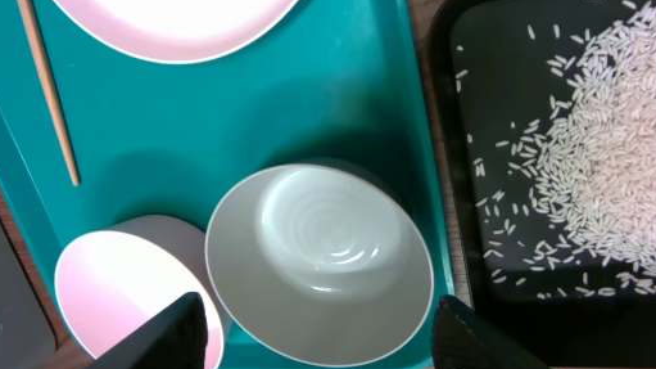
For alignment with the black tray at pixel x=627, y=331, how much vertical motion in the tool frame does the gripper need?
(1) down 11 centimetres
(2) up 11 centimetres
Answer:
(1)
Am I to the right of the black tray, meaning I should slide left?
(1) No
(2) Yes
Answer:
(1)
how far do the fingers have to go forward to get to the black tray
(1) 10 centimetres
(2) 16 centimetres
(3) 27 centimetres
(4) 45 centimetres
Answer:
(1)
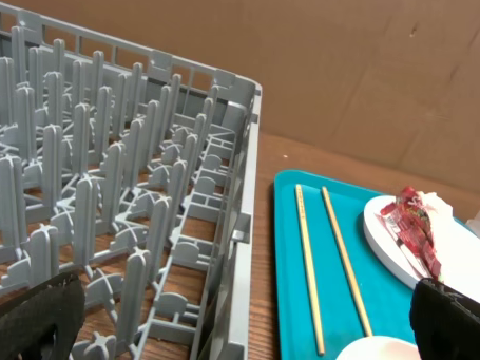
Am I to the right of the round white plate at pixel x=474, y=270, meaning I should slide left?
(1) No
(2) Yes
Answer:
(1)
how far do the fingers have to go forward to get to the round white plate at pixel x=474, y=270
(1) 48 centimetres
(2) 25 centimetres
Answer:
(2)
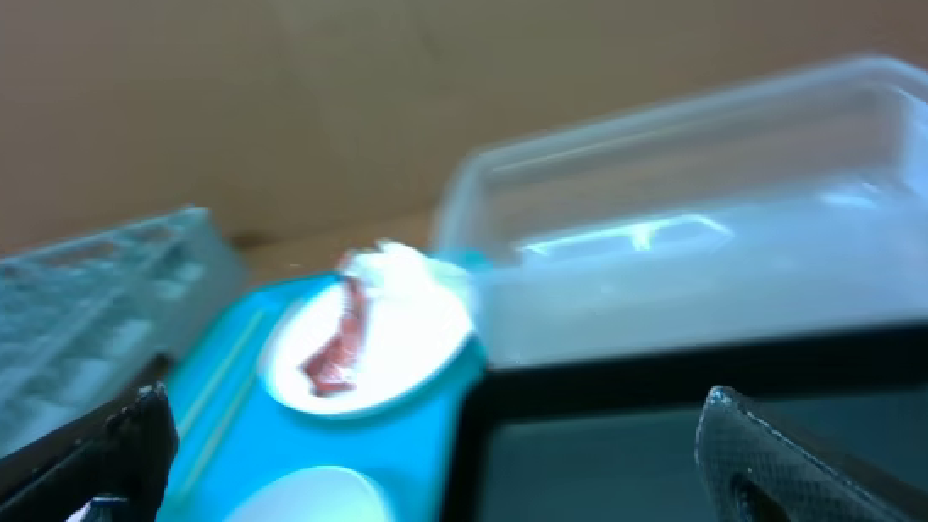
Am I to the right of the round white plate at pixel x=417, y=333, meaning I should slide left?
(1) Yes
(2) No
Answer:
(1)
how far do the fingers have to go forward to get to the round white plate at pixel x=417, y=333
(1) 31 centimetres
(2) 65 centimetres
(3) 139 centimetres
(4) 14 centimetres
Answer:
(1)
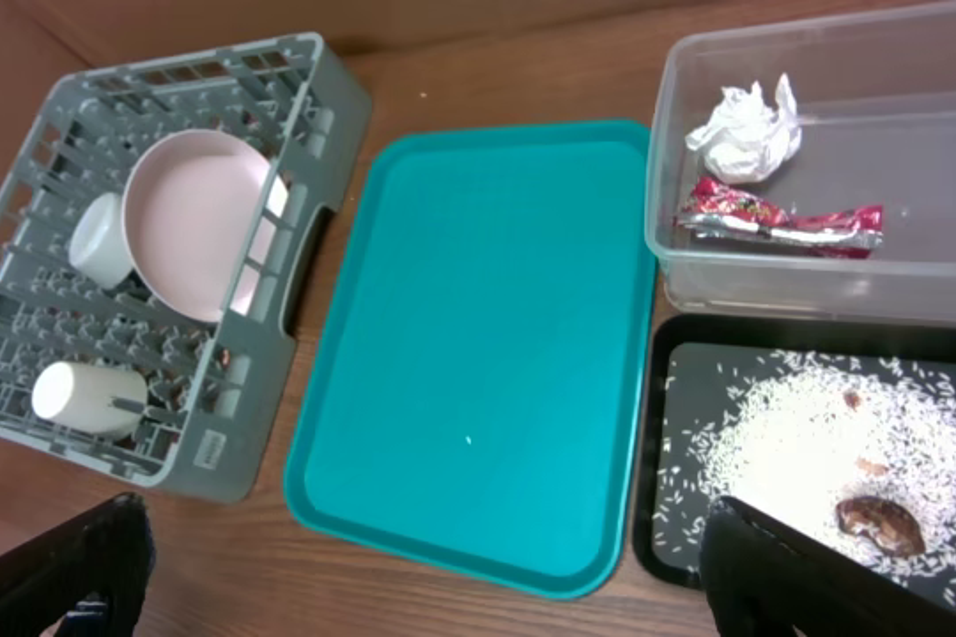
Am I to the right of the black tray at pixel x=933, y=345, meaning I should slide left?
(1) Yes
(2) No
Answer:
(2)
how far do the fingers have to go forward to get to the black tray
(1) 8 centimetres
(2) 26 centimetres
(3) 14 centimetres
Answer:
(2)
